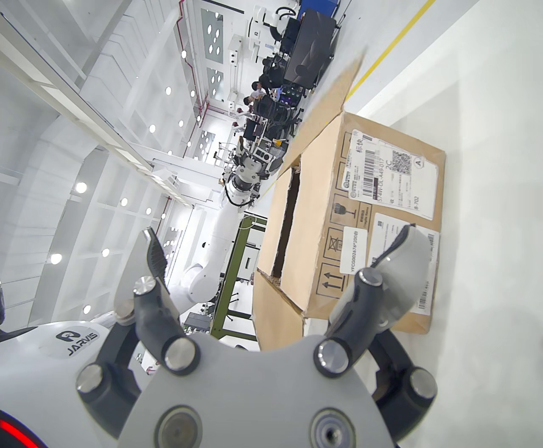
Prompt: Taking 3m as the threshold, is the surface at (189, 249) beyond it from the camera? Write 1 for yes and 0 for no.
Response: 1

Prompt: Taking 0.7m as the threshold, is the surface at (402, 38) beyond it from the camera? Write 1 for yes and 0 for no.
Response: 1

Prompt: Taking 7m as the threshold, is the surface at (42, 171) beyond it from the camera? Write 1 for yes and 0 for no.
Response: 0

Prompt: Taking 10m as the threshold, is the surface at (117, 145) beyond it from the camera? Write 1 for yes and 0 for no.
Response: 0

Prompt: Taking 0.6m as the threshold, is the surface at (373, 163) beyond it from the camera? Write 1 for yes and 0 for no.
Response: 0

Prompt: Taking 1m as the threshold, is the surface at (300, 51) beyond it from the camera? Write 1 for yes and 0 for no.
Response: 1

